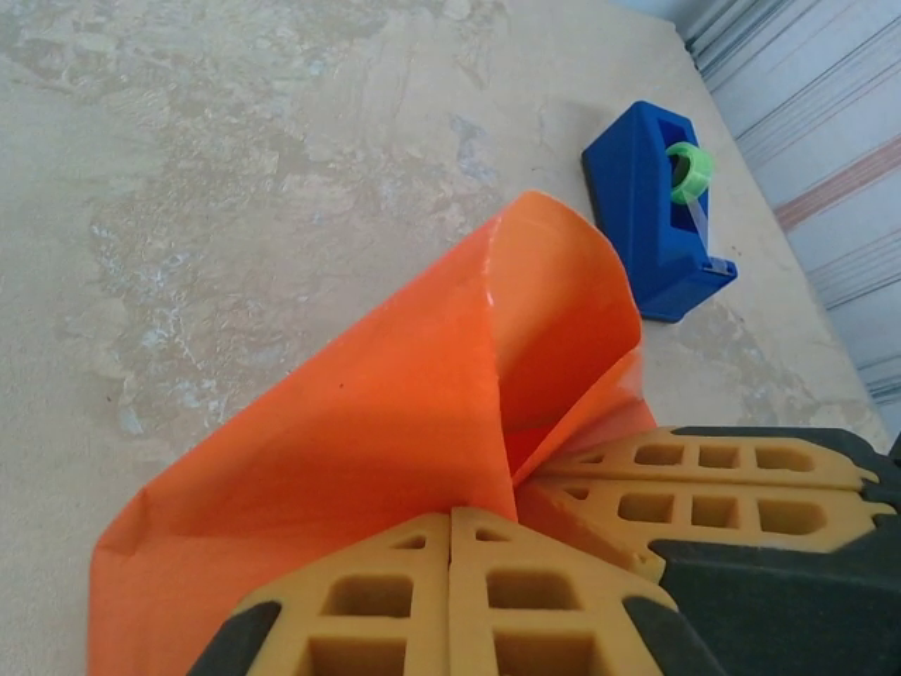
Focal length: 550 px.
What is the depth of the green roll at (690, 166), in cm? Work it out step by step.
Actual size: about 4.1 cm
Edges: (688, 143), (694, 200)
Size in pixels = sqrt((694 - 688)^2 + (200 - 143)^2) = 57 px
Depth = focal length * actual size / size in pixels = 550 * 4.1 / 57 = 39.6 cm
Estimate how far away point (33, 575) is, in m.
0.198
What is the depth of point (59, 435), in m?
0.217
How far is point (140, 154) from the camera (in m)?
0.278
